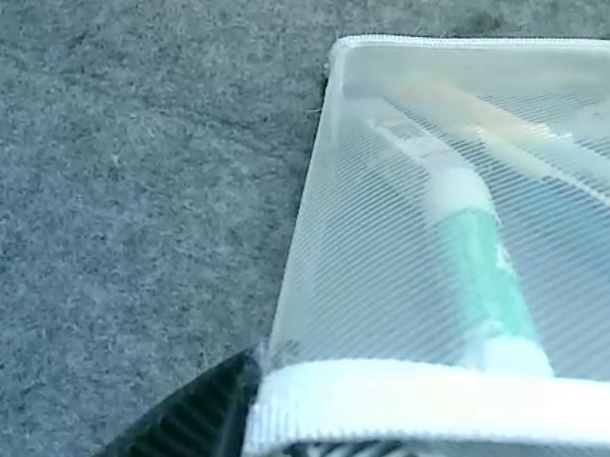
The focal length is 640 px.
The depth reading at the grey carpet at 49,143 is 280 millimeters.
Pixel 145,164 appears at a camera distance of 276 millimeters.
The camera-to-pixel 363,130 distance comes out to 258 millimeters.
